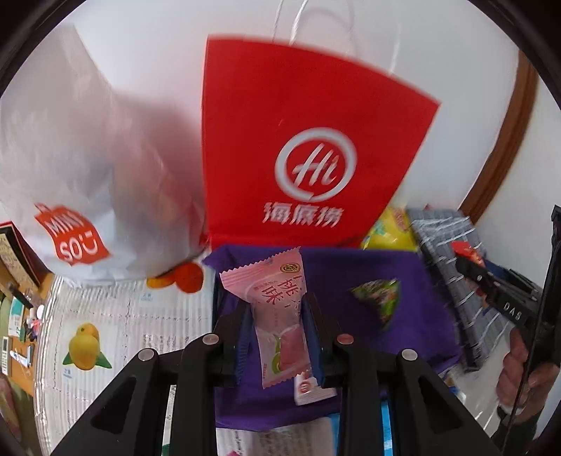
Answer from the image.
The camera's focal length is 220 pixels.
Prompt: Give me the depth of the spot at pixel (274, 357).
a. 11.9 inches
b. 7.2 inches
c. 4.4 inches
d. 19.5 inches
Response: c

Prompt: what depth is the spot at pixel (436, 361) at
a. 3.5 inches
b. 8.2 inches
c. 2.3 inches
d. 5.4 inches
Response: b

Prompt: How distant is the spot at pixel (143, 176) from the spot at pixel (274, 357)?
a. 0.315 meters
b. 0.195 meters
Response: b

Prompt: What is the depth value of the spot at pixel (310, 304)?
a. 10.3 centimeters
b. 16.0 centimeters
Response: a

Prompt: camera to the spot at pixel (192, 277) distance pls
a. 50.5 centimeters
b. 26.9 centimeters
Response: b

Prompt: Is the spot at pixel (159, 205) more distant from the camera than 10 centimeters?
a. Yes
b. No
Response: a

